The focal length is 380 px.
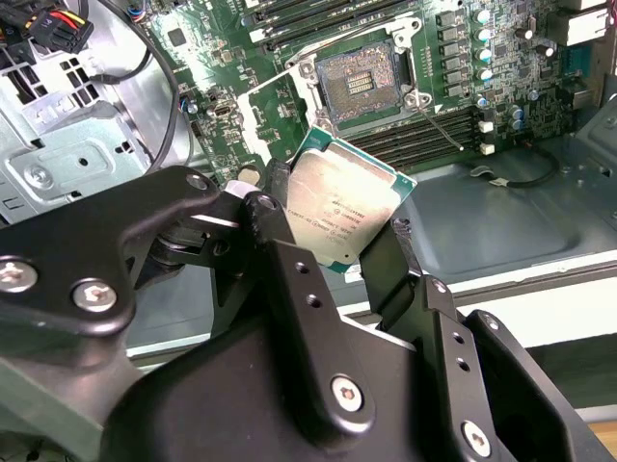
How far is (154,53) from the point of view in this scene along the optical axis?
0.917 ft

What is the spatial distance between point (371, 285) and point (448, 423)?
76 mm

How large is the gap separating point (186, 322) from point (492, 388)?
0.212 m

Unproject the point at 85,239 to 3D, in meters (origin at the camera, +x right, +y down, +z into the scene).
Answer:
(-0.041, 0.002, 0.071)

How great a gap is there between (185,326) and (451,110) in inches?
10.33

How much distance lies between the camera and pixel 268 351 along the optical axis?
0.072 metres

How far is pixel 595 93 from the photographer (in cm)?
27.1

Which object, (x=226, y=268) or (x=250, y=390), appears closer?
(x=250, y=390)

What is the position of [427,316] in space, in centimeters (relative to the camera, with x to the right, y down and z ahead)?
(3.3, 2.4, 10.4)

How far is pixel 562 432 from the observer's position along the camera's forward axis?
0.271 feet

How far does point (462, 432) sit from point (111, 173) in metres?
0.257

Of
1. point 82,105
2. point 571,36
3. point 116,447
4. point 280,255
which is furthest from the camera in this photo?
point 82,105

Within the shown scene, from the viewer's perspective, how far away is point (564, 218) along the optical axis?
0.247 m

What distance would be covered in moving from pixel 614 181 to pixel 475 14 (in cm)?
14.5

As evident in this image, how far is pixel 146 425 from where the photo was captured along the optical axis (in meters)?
0.052

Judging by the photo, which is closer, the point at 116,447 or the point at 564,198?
the point at 116,447

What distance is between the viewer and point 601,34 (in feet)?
0.807

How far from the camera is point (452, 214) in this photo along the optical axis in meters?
0.288

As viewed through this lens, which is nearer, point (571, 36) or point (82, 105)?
point (571, 36)

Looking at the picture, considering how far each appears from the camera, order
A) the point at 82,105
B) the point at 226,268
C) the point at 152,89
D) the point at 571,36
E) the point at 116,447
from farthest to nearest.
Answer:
the point at 152,89, the point at 82,105, the point at 571,36, the point at 226,268, the point at 116,447

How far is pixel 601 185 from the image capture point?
0.245 m

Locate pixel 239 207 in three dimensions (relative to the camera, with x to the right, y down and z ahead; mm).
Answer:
(-21, -7, 117)

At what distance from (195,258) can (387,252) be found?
0.234 ft
